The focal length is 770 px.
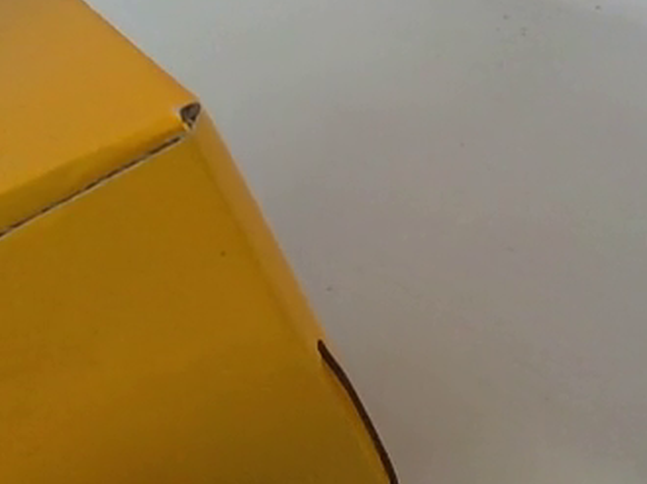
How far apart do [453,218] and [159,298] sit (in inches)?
7.45

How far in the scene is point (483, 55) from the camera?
282 millimetres

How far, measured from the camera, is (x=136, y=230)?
0.07 meters

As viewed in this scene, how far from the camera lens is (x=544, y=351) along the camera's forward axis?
0.22m

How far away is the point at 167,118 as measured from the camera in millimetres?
72

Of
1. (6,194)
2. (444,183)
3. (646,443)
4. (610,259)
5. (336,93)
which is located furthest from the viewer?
(336,93)

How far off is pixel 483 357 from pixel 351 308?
5.1cm

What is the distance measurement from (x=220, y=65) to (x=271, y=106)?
0.155ft

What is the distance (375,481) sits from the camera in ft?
0.32

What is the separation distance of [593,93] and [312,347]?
0.646 ft

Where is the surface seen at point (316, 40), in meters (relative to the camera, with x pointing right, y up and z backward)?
(-0.003, 0.088, -0.333)

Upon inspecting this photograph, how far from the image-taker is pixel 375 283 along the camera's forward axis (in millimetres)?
260

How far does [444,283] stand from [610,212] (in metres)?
0.06

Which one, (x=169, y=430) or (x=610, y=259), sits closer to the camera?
(x=169, y=430)

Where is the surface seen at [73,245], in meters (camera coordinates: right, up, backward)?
(-0.023, 0.000, -0.072)

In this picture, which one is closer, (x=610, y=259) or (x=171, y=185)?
(x=171, y=185)

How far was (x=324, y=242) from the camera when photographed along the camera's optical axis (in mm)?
280

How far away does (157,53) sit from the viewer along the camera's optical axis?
38.9 cm

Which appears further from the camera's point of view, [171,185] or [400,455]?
[400,455]

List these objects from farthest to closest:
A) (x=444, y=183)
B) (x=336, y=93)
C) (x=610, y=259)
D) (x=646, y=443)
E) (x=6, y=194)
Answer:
(x=336, y=93) > (x=444, y=183) > (x=610, y=259) > (x=646, y=443) > (x=6, y=194)

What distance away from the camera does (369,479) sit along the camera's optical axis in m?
0.10

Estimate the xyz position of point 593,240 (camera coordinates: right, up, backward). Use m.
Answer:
(0.081, 0.001, -0.228)
